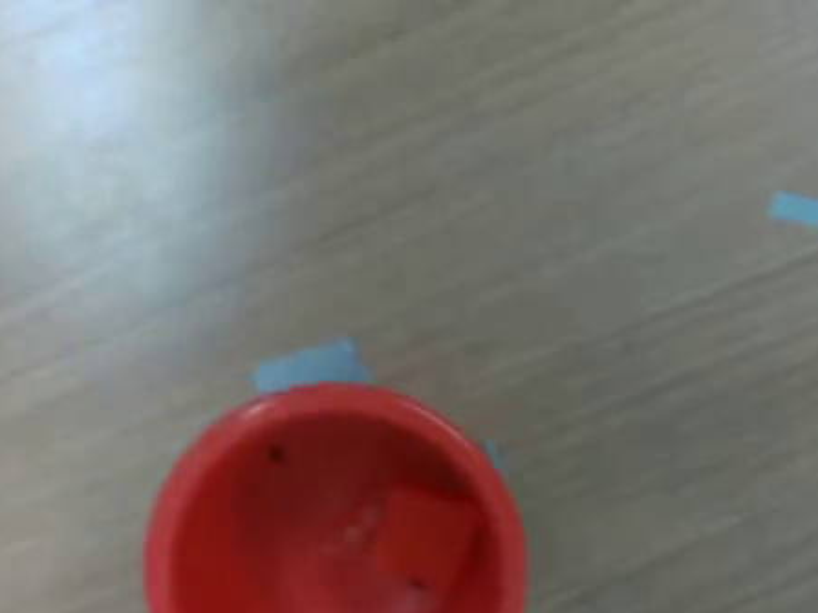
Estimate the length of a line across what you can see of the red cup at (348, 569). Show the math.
True size ≈ 9.4 cm
Endpoints: (147, 569), (526, 569)
Size in pixels = 526 − 147 = 379 px
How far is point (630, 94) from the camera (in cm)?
33.5
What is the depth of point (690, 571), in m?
0.359
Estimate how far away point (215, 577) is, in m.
0.314
